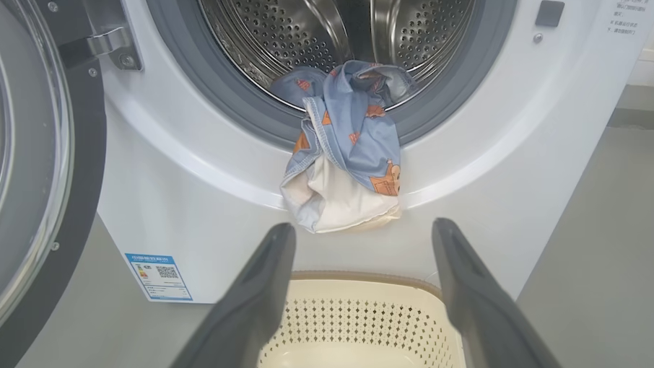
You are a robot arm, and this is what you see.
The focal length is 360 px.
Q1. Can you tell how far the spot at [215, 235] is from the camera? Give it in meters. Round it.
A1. The depth is 0.47 meters.

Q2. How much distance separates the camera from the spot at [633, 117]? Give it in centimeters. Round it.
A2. Estimated at 103 centimeters.

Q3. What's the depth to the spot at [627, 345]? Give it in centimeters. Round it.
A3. The camera is 49 centimeters from the spot at [627, 345].

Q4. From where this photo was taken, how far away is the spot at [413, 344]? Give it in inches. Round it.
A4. About 19 inches.

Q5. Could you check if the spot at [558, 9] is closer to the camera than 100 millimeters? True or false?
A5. false

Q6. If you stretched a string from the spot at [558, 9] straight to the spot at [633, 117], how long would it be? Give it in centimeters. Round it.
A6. They're about 109 centimeters apart.

